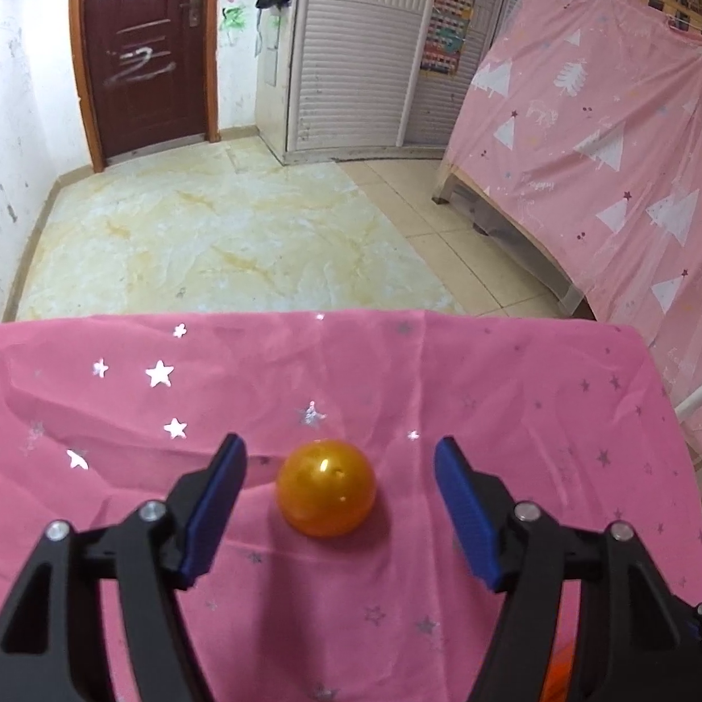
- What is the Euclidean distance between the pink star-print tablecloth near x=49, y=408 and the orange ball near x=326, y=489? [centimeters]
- Somewhere around 15.2 cm.
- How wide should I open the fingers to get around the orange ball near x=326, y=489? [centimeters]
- 3.9 cm
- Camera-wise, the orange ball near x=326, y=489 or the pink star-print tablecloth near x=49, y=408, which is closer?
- It's the orange ball.
